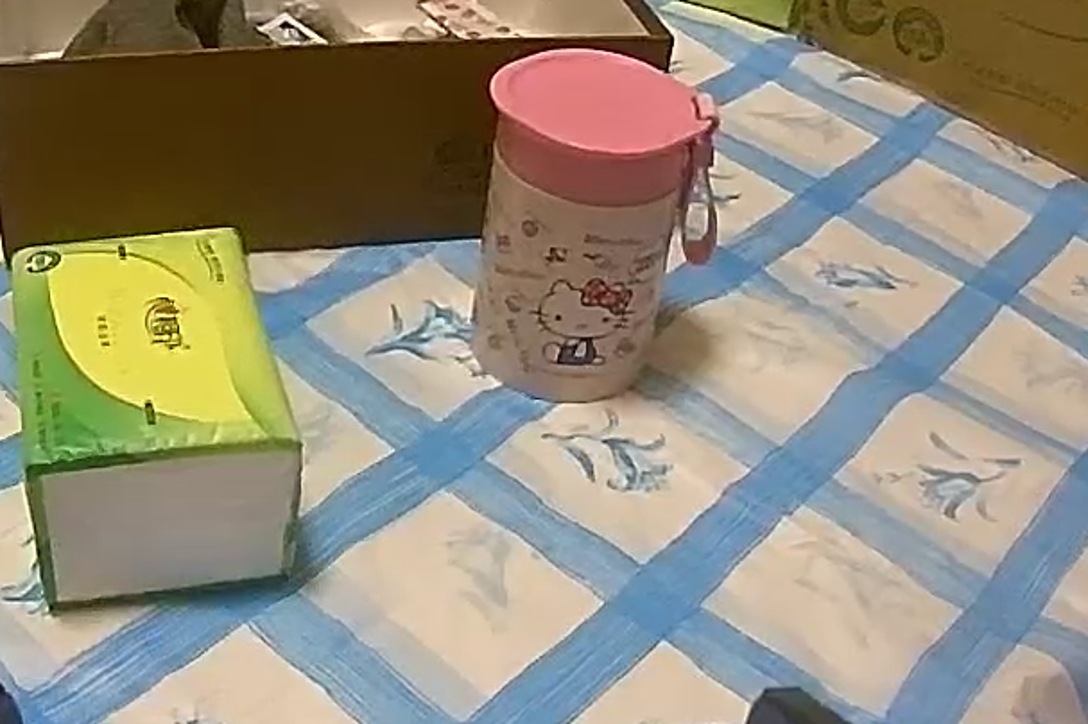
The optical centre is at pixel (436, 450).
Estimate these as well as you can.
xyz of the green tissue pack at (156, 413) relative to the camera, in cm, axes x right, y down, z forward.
-8.1, 1.3, 47.3
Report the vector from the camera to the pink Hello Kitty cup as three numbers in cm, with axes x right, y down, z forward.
9.1, -9.9, 54.0
